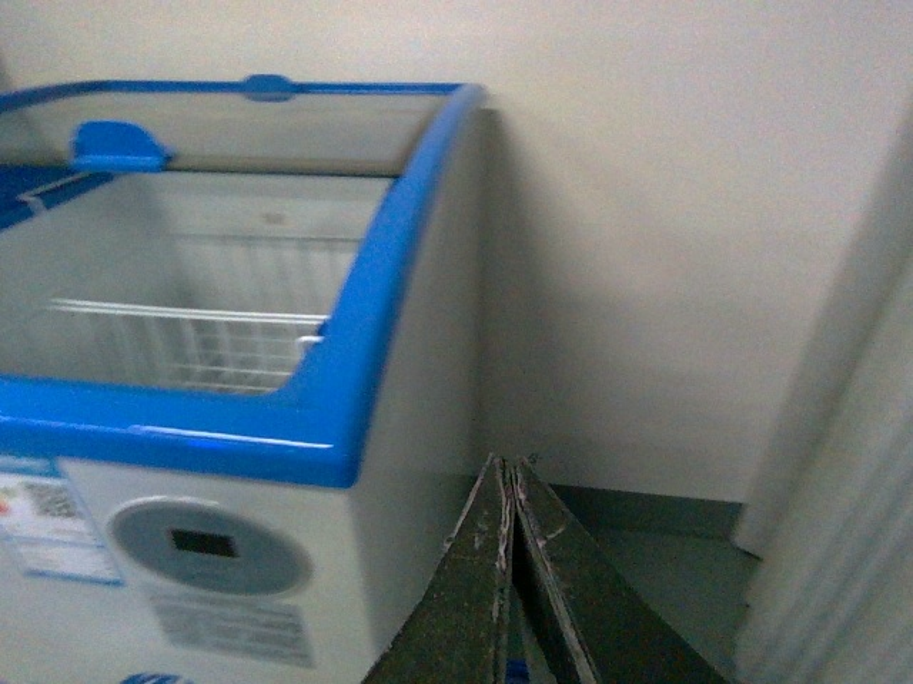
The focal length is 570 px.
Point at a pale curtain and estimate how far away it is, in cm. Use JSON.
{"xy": [843, 499], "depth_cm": 66.3}
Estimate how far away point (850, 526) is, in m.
0.663
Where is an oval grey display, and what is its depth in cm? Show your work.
Position in the image: (208, 546)
Edge pixels: (118, 514), (301, 582)
Span in the image = √((301 - 118)² + (582 - 514)²) = 195 px
Physical span ≈ 9.9 cm
Depth = focal length × physical span / span in the image = 570 × 9.9 / 195 = 28.9 cm
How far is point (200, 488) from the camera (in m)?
0.266
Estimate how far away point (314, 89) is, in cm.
70.2
